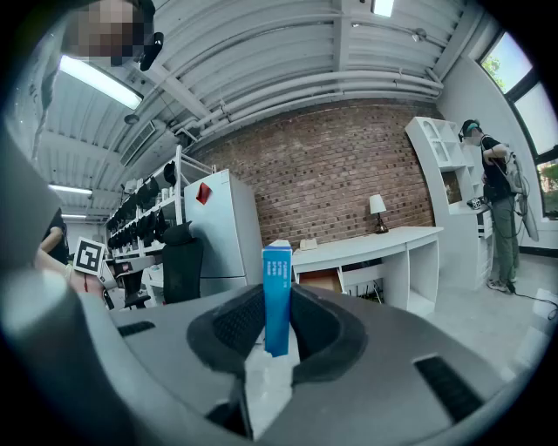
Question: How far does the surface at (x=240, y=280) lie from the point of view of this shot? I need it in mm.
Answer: about 903 millimeters

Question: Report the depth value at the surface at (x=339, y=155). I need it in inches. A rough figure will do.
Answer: about 52 inches

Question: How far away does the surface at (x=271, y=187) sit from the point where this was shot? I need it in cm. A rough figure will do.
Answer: about 149 centimeters

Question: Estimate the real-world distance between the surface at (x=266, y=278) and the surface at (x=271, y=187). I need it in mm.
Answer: about 1461 millimeters

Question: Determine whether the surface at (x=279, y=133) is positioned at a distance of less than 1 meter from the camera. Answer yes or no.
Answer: no

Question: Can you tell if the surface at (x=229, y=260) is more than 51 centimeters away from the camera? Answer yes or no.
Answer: yes

